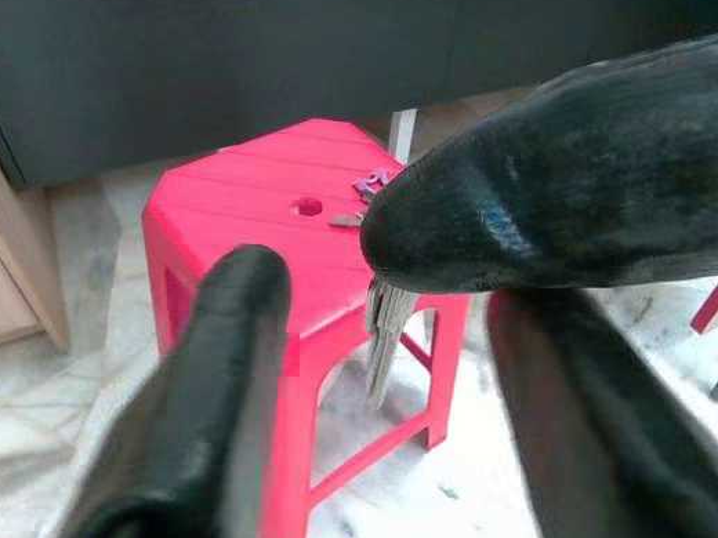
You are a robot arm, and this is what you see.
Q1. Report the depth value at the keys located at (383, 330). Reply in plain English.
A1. The keys located at (383, 330) has a depth from the camera of 11.7 cm.

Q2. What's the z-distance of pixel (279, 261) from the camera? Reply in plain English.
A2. Pixel (279, 261) sits 11.7 cm from the camera.

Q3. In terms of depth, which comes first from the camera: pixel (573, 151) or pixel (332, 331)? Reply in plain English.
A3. Between pixel (573, 151) and pixel (332, 331), the lens is nearest to pixel (573, 151).

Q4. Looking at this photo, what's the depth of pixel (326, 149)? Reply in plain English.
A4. Measured from the camera, pixel (326, 149) is 64.4 cm away.

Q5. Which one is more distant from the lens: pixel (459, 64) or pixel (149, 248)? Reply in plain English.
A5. Measured from the camera, the farther of pixel (459, 64) and pixel (149, 248) is pixel (459, 64).

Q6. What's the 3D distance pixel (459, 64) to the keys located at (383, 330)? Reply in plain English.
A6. The straight-line distance between pixel (459, 64) and the keys located at (383, 330) is 107.0 cm.

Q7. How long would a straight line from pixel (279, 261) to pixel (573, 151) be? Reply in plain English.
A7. The segment joining pixel (279, 261) and pixel (573, 151) has a length of 6.8 cm.

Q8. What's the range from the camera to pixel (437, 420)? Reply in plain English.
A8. Pixel (437, 420) sits 80.9 cm from the camera.

